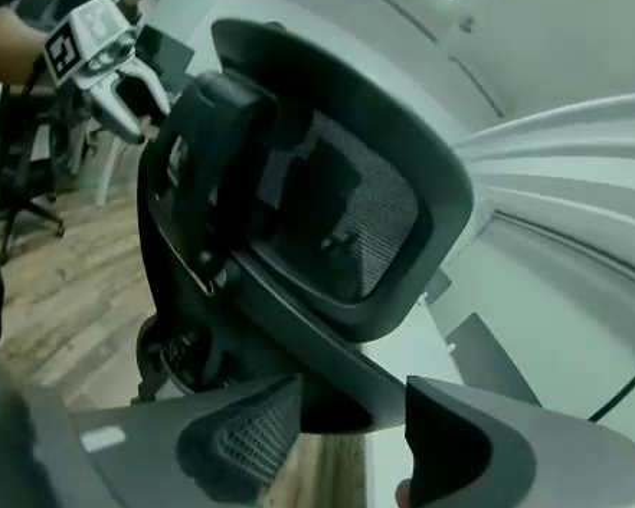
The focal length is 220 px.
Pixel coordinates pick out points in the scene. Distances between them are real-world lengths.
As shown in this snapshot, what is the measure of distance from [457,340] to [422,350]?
28.6 centimetres

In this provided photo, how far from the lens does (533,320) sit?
2.592 feet

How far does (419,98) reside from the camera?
2144 millimetres

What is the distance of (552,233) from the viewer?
36.92 inches

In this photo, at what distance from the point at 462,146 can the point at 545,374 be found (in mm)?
1955

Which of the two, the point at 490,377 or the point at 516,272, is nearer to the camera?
the point at 490,377

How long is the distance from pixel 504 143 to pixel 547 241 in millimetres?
777

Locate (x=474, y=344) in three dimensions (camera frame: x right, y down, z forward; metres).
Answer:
(0.740, 0.431, 0.816)

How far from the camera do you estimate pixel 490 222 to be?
163.3cm

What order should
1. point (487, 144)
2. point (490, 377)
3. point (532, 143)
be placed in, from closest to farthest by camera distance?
1. point (490, 377)
2. point (532, 143)
3. point (487, 144)

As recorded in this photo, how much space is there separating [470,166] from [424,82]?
1.205m

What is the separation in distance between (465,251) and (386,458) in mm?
1940

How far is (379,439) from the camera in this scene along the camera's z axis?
36.2 cm

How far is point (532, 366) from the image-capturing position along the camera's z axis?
66.1 cm

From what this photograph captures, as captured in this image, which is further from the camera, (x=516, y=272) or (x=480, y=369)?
(x=516, y=272)

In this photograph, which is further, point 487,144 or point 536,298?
point 487,144

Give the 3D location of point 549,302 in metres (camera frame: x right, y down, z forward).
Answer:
(1.226, 0.241, 0.751)

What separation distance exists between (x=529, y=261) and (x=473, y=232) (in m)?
0.744

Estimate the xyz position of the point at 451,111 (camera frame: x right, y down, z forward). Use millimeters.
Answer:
(1546, -1796, 2113)

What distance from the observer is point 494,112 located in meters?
1.988

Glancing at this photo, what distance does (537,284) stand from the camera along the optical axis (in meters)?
0.881

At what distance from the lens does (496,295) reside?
113.3 cm

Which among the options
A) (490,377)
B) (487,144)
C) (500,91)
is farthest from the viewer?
(500,91)
